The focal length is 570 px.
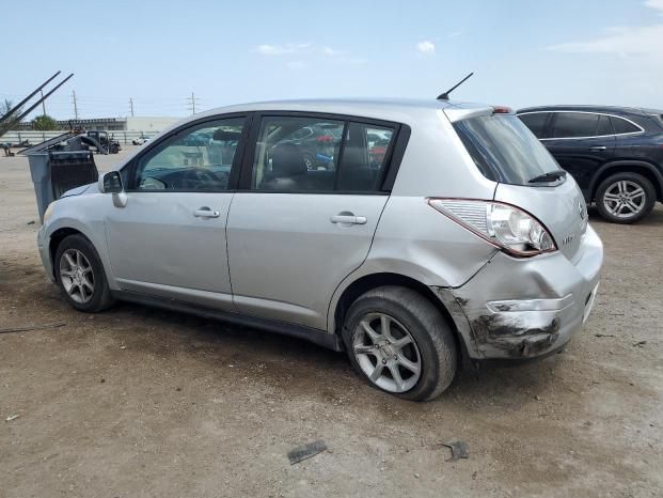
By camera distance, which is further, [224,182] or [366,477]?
[224,182]

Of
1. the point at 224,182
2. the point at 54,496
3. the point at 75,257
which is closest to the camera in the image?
the point at 54,496

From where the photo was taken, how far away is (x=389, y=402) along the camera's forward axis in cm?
326

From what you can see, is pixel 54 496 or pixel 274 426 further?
pixel 274 426

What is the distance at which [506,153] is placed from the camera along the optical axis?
10.4 ft

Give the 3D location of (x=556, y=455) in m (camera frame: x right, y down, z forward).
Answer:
(1.09, 1.00, 2.74)

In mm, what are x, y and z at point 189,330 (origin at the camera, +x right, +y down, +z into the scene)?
(-1104, 635, 4413)

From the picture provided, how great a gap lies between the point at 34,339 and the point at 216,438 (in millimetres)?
2170

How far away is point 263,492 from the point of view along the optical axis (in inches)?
98.9

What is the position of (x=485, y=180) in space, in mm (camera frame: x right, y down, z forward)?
(789, -353, 2904)

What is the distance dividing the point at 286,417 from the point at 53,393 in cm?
146

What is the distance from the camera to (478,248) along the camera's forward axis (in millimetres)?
2830

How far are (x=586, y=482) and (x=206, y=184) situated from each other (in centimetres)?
283

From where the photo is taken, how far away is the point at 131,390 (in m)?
3.45

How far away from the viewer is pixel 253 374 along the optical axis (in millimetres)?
3642

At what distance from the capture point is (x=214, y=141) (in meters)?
3.92

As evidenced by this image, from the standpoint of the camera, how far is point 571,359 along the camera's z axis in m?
3.78

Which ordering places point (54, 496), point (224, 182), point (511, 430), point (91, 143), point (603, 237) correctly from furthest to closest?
point (91, 143)
point (603, 237)
point (224, 182)
point (511, 430)
point (54, 496)

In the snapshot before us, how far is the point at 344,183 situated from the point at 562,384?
1804mm

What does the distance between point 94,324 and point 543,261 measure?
3.47 m

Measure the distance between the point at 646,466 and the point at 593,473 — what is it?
27cm

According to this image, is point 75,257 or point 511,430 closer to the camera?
point 511,430

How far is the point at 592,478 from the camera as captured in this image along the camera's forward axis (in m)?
2.56
